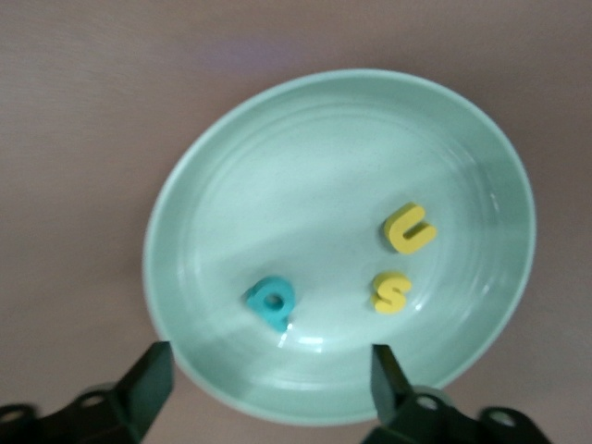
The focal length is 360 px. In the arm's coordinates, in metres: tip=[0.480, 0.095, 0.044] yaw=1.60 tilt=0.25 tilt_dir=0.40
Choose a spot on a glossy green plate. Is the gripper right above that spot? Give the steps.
Glossy green plate: pixel (287, 190)
Spot straight below the gripper: (271, 306)
Gap right in the picture: about 0.010 m
Gap up in the picture: about 0.066 m
Picture right, in the arm's axes = (cos(yaw), sin(yaw)) = (cos(1.60), sin(1.60)) = (-0.029, 1.000)
Picture up, in the arm's axes = (-sin(yaw), cos(yaw)) = (-1.000, -0.029)
Move = gap right * picture right + gap up * picture up = 0.010 * (-0.029, 1.000) + 0.066 * (-1.000, -0.029) = (-0.066, 0.008) m
Goal = tip + move = (0.480, 0.095) + (-0.066, 0.008) = (0.414, 0.103) m
Length of the move = sqrt((-0.066)^2 + 0.008^2) = 0.066 m
Lined up (within 0.02 m)? 0.066 >= 0.02, so no
